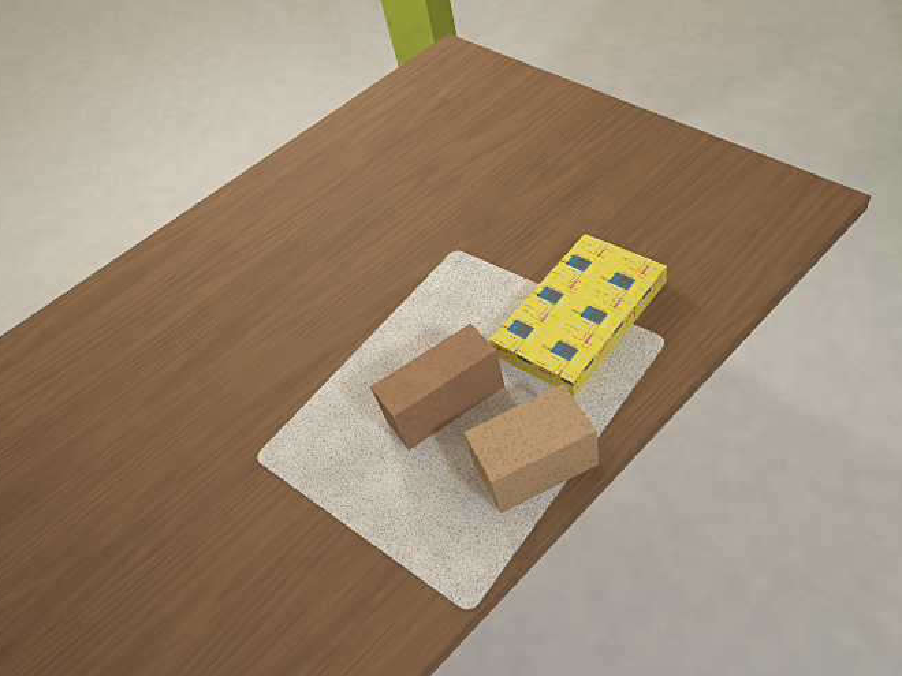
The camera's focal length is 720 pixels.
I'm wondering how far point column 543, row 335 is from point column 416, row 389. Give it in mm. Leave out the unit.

185

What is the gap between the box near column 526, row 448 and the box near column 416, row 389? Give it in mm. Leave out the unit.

68

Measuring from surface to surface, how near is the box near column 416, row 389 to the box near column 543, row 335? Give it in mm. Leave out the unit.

18

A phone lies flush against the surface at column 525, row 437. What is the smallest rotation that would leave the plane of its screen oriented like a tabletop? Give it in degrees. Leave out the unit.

0

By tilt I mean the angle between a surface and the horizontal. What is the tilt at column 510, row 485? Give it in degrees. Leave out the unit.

90

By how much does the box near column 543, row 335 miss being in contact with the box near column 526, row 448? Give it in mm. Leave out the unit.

32

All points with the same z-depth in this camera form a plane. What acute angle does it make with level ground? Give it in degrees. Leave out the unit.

41

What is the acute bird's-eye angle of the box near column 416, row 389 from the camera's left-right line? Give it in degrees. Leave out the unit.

33

